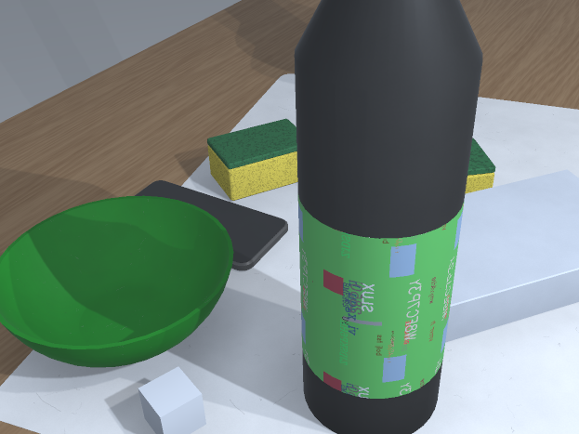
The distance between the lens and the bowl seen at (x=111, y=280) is 55.0 centimetres.
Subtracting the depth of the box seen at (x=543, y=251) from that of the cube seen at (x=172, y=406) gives -9.7 centimetres.
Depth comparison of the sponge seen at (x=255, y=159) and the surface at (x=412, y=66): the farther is the sponge seen at (x=255, y=159).
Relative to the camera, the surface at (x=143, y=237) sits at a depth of 55.8 centimetres.
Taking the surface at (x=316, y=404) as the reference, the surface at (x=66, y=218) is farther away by 10.5 centimetres.
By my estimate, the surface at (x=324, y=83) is 30.4 centimetres from the camera.
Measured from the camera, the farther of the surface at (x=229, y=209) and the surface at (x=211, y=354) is the surface at (x=229, y=209).
